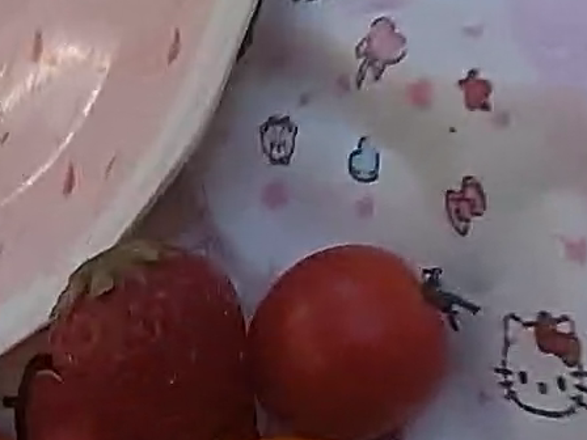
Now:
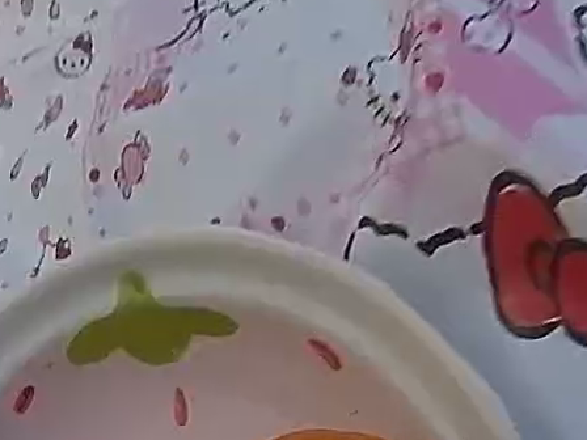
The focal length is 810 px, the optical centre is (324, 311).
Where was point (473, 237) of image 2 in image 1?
out of view
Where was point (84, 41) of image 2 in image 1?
out of view
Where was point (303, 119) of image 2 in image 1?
out of view
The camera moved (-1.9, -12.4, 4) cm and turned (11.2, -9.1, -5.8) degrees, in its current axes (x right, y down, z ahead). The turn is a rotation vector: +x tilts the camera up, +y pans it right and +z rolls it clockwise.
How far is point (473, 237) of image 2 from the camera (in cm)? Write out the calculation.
Match in image 1: out of view, so can't triangulate
Depth ≈ 16.1 cm
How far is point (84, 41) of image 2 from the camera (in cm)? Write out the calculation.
Match in image 1: out of view, so can't triangulate
Depth ≈ 26.0 cm
